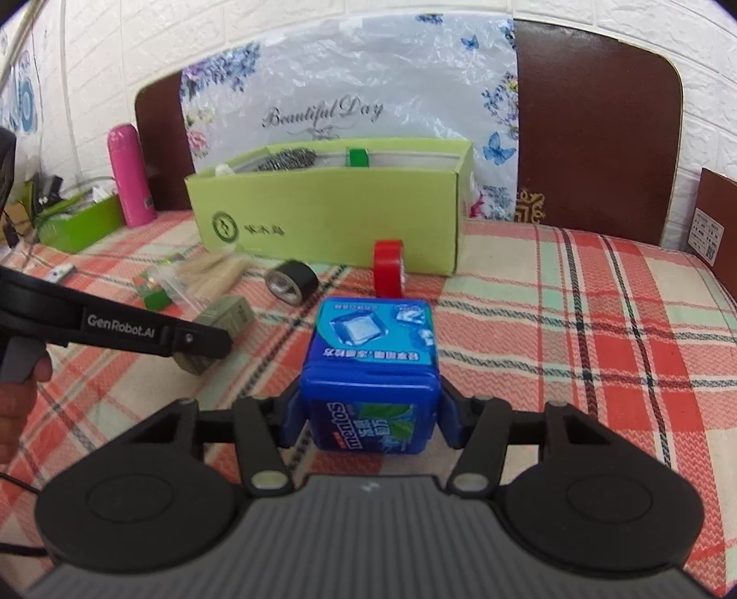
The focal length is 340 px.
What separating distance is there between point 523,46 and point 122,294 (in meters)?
0.512

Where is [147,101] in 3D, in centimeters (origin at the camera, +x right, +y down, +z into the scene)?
(-40.9, -36.5, 45.1)

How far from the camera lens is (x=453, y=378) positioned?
196 millimetres

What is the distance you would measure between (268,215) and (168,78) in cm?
40.4

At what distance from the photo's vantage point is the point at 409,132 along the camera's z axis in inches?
14.28

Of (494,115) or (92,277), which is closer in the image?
(494,115)

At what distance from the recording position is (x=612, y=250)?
0.289 m

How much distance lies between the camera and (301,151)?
384mm

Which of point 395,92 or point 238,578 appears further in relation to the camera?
point 395,92

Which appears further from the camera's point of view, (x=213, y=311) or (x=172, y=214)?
(x=172, y=214)

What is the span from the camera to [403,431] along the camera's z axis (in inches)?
4.63

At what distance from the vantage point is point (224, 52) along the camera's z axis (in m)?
0.367

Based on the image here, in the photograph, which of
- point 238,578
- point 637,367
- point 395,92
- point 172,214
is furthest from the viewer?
point 172,214

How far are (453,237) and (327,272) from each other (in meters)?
0.114

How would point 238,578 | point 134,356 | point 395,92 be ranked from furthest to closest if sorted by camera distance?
point 395,92
point 134,356
point 238,578

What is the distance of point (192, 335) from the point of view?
0.141 metres

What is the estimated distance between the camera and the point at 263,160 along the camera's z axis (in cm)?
42.7

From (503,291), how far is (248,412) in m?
0.227

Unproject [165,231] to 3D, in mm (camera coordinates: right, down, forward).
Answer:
(-308, -103, 443)

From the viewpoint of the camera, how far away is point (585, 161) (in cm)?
30.7

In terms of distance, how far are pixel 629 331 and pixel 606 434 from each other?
0.650ft

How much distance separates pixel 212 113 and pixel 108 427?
0.447 metres

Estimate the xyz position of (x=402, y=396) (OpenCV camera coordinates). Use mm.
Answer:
(11, 31, 109)
